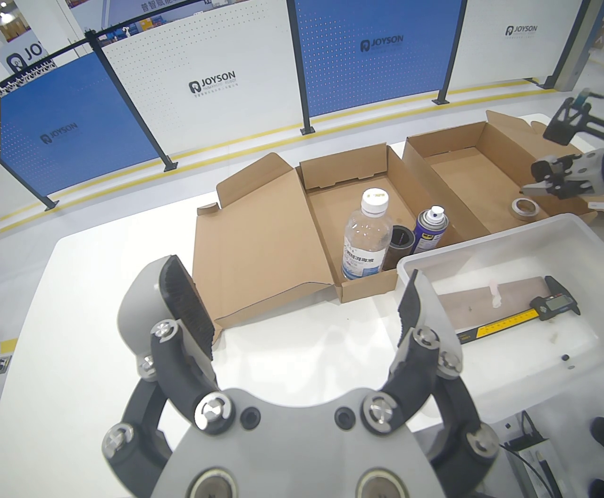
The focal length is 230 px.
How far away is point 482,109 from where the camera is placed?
2.074 m

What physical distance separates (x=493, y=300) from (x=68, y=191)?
3626 millimetres

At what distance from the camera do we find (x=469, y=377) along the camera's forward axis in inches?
11.77

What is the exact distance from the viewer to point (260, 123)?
2.235m

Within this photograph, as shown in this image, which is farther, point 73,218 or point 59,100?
point 73,218

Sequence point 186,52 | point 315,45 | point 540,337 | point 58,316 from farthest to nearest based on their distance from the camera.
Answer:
point 315,45
point 186,52
point 58,316
point 540,337

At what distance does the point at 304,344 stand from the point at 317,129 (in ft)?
7.888

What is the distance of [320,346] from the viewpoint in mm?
353

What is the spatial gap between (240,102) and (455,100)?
7.168 ft

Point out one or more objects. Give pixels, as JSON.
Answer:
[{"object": "clear bin", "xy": [472, 244]}]

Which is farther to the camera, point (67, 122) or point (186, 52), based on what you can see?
point (67, 122)

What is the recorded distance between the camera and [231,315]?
1.124ft

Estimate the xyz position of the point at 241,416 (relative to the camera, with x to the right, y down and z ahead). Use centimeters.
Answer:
(-1.5, 4.3, 6.1)

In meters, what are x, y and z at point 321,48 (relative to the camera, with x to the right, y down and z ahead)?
(0.199, -1.788, 1.820)

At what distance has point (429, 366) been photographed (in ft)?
0.243

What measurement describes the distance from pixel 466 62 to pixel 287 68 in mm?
1791

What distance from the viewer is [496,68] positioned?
209.8 centimetres

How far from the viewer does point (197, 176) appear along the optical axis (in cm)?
216.7
